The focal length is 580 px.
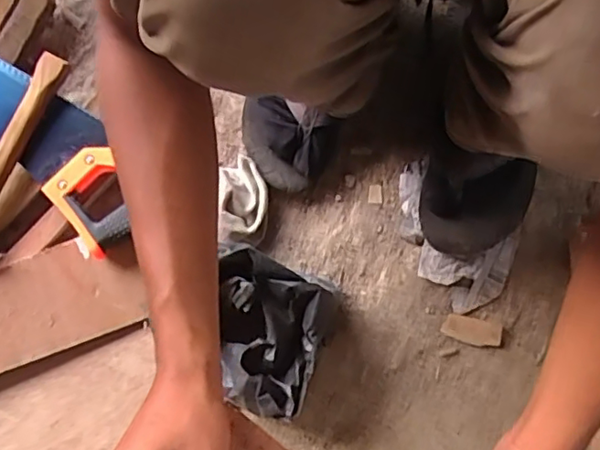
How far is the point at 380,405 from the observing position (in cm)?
61.4

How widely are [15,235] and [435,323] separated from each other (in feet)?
1.528

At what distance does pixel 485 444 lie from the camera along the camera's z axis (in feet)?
1.990

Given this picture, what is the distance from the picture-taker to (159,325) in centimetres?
39.2

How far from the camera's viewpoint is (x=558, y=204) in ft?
2.101

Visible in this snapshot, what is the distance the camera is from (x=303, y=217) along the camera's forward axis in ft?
2.133

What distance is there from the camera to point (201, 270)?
0.403 meters

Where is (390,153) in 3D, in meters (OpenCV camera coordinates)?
(0.102, -0.082, 0.658)

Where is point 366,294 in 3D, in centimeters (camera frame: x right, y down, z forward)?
(7.2, 7.6, 63.2)

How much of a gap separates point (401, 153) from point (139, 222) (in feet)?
1.132

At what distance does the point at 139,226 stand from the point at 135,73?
0.106m

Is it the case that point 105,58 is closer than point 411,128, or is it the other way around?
point 105,58

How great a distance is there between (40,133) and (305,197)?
29.3 centimetres

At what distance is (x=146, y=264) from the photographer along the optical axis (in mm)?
403

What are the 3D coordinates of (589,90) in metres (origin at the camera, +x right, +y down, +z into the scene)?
(0.109, -0.051, 0.218)

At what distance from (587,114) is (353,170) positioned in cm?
43.5

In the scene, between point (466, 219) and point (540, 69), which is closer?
point (540, 69)

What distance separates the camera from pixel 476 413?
0.612 metres

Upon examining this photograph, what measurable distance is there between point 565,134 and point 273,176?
1.368ft

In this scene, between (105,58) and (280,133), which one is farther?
(280,133)

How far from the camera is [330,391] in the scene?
0.614 meters

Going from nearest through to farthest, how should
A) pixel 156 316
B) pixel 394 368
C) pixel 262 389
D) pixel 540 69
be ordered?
pixel 540 69
pixel 156 316
pixel 262 389
pixel 394 368

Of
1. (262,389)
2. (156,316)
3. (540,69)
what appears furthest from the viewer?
(262,389)
